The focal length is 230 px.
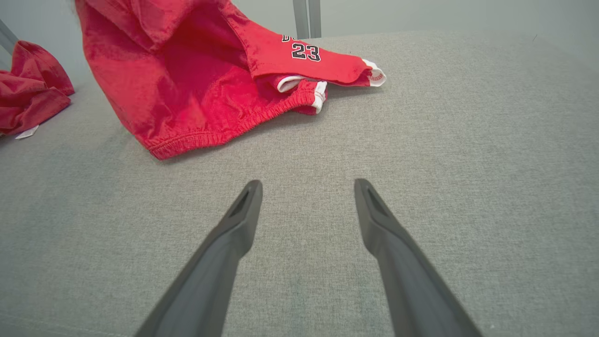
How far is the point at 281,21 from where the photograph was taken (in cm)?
67.7

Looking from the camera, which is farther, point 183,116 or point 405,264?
point 183,116

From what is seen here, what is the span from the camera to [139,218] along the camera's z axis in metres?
0.216

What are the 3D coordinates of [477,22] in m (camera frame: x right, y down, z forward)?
(0.510, -0.417, 0.632)

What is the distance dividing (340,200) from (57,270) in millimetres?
273

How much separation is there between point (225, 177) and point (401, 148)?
178mm

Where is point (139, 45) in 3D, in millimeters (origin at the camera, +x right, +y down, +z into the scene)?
(-158, -121, 221)

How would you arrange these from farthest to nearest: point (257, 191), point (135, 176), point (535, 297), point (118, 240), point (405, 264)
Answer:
point (135, 176)
point (118, 240)
point (535, 297)
point (257, 191)
point (405, 264)

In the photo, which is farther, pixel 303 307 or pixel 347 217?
pixel 347 217

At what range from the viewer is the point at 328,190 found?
0.209 m

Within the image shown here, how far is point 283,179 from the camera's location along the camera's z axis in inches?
8.69

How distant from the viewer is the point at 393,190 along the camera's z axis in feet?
0.668

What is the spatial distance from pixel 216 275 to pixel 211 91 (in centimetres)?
26.3

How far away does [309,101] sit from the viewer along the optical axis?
239mm

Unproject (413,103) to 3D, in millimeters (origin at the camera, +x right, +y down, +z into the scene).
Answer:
(134, -75, 266)

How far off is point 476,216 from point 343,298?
0.415 feet

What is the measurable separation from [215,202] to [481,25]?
86.2 centimetres

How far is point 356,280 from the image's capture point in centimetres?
17.3

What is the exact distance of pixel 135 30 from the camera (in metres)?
0.213

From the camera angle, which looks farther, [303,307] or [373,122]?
[373,122]

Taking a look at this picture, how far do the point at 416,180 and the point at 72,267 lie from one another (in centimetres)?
32.7

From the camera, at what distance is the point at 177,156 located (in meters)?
0.252

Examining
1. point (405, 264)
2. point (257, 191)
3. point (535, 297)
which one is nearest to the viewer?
point (405, 264)
